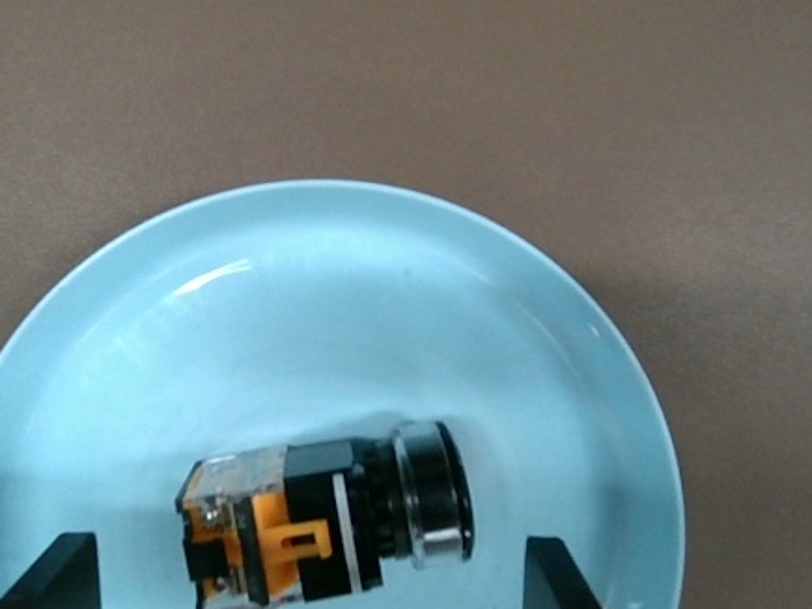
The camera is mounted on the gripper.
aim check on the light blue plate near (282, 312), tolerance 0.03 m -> No.
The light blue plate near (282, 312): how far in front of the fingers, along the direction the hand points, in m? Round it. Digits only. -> 0.03
